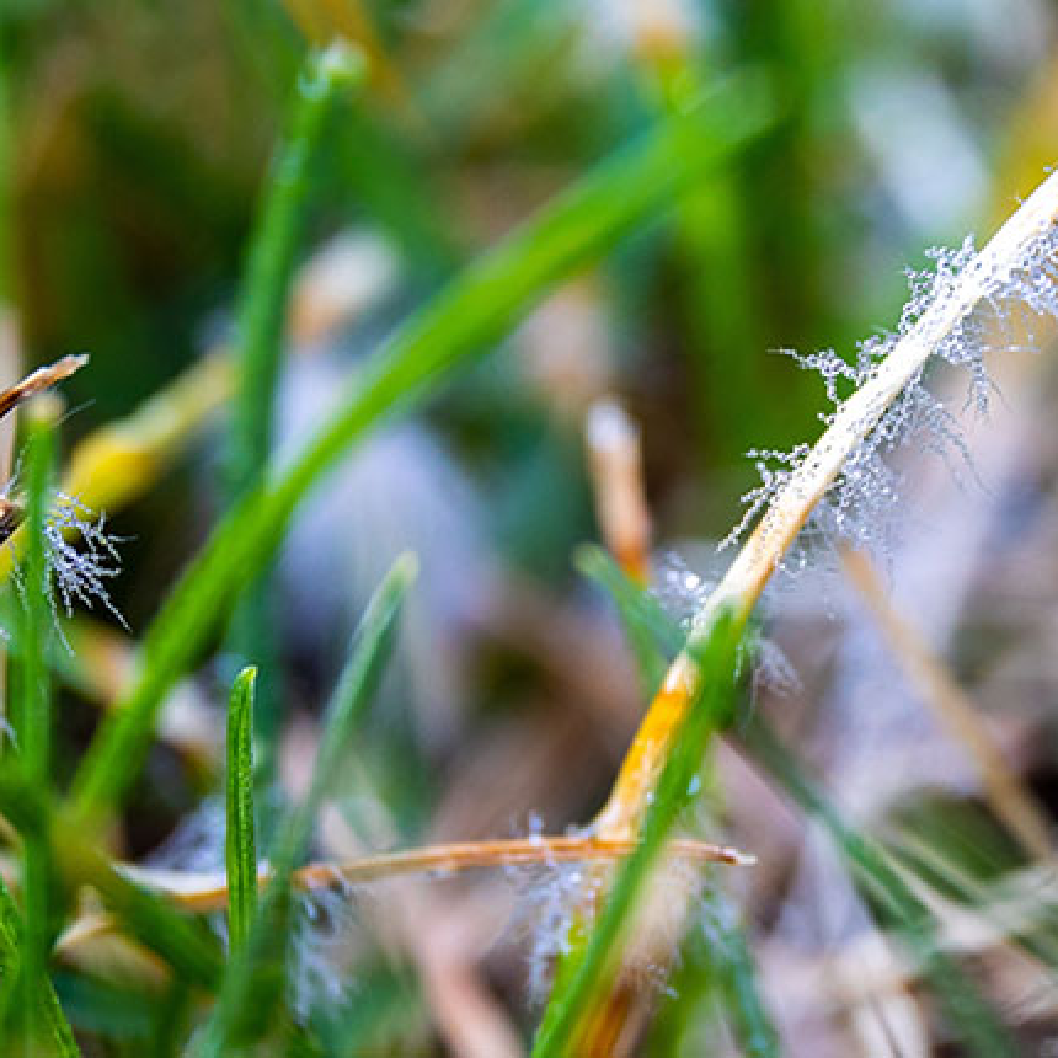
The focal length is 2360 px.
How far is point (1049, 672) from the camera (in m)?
0.120
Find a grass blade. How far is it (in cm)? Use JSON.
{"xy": [394, 387], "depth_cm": 9.5}
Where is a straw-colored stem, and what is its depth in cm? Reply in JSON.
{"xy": [869, 412], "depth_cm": 6.9}
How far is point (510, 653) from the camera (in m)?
0.124
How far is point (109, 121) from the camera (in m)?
0.135
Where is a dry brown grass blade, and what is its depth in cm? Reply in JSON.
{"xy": [436, 862], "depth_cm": 8.0}
